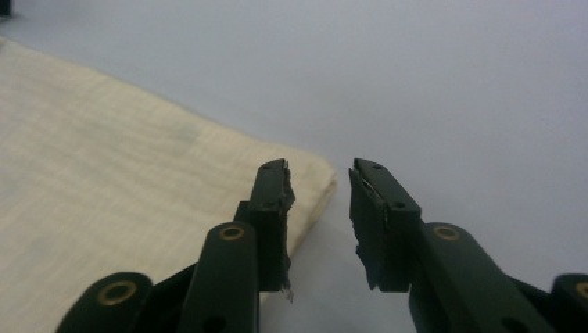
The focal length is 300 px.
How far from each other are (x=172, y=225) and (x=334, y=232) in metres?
0.078

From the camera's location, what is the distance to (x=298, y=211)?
141mm

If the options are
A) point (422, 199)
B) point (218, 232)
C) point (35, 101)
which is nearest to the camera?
point (218, 232)

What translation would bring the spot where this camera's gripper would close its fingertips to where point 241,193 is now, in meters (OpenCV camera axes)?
(-0.035, 0.007, 0.038)

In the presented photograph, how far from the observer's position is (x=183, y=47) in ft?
0.697

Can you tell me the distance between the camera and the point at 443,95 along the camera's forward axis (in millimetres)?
173

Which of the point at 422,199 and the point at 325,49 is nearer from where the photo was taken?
the point at 422,199

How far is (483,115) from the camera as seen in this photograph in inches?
6.45

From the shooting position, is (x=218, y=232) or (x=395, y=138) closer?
(x=218, y=232)

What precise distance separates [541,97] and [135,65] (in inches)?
9.99

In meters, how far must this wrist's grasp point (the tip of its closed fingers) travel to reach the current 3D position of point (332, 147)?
0.053

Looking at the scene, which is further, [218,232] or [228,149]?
[228,149]

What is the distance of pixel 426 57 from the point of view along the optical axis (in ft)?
0.619

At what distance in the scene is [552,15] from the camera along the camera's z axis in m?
0.197

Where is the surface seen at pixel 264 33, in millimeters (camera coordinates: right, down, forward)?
(-21, -94, 213)

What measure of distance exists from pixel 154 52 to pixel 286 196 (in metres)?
0.182

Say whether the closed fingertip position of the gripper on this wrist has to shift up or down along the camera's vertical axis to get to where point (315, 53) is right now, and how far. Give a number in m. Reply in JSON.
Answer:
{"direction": "up", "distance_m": 0.081}

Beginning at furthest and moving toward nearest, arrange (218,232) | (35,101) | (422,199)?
(35,101), (422,199), (218,232)

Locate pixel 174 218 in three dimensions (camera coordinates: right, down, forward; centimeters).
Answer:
(-5.9, 2.6, 14.8)

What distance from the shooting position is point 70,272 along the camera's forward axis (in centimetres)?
13.8

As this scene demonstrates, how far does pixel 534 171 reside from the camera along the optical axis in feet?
0.479

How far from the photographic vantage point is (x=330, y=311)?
0.123 meters

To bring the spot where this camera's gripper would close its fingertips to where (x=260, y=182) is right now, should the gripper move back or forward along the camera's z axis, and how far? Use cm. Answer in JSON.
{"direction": "back", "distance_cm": 2.4}

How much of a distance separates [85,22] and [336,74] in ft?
0.695

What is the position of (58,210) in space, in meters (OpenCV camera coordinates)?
(-0.121, 0.023, 0.155)

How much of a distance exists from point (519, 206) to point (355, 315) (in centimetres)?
9.1

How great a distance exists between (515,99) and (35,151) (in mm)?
278
